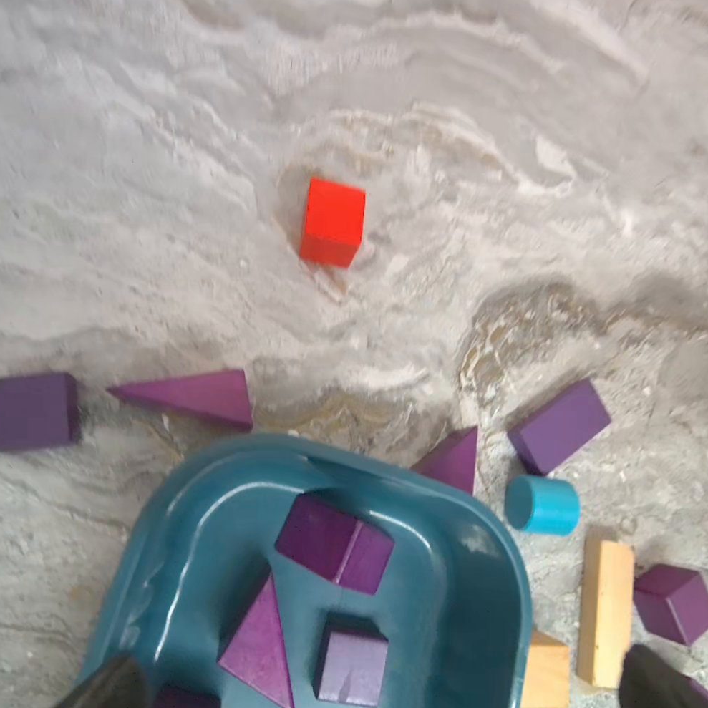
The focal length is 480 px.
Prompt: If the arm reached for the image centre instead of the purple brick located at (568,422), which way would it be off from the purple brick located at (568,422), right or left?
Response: left

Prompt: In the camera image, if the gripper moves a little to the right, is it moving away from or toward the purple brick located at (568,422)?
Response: toward

